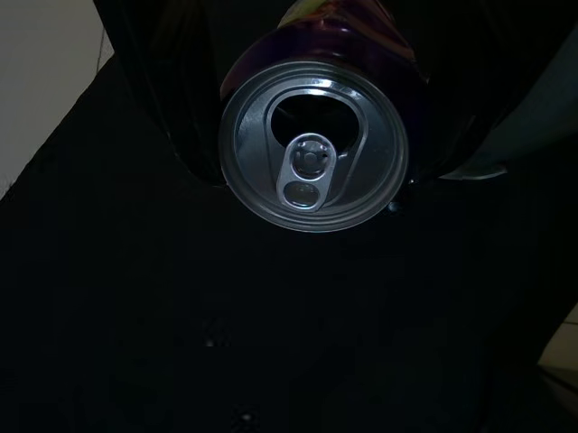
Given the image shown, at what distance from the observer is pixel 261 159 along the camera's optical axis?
9.4 centimetres

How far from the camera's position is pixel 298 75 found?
81 mm

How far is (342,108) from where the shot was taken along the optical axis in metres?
0.081

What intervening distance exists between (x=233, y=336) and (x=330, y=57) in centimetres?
61.0

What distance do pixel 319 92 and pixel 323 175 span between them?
2.1cm

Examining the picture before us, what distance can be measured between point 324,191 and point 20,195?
0.769 meters

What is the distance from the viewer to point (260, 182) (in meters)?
0.099

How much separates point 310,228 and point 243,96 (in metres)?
0.043

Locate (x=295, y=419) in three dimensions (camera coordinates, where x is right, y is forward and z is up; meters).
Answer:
(0.011, 0.632, -0.350)

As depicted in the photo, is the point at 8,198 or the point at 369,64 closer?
the point at 369,64

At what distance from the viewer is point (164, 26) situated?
0.207 feet

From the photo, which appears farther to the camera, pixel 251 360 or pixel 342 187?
pixel 251 360

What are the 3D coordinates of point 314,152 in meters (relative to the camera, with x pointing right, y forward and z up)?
(0.006, 0.088, 0.017)

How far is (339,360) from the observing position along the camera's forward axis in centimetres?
62.9

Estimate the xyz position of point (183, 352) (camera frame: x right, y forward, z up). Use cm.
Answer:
(-18.8, 63.3, -23.0)

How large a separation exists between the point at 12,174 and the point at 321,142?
80.0cm

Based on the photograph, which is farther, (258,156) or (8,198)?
(8,198)

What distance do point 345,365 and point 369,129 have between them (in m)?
0.615

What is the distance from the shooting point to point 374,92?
0.257 feet

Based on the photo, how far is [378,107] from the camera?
0.265 ft

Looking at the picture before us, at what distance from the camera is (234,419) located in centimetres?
63.0
